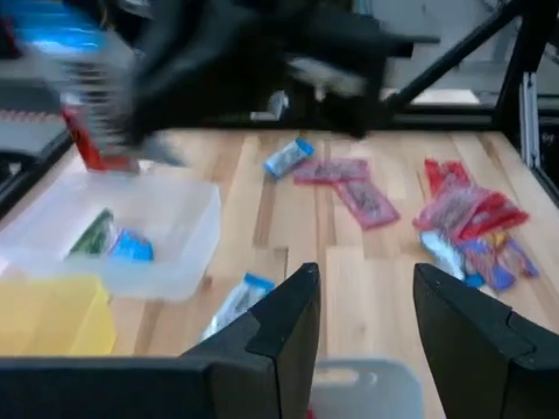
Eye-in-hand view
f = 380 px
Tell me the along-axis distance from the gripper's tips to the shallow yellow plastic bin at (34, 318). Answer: about 19.2cm
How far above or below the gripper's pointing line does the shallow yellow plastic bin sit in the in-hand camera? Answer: down by 15.2cm
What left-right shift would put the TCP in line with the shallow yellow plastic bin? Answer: left by 28.6cm
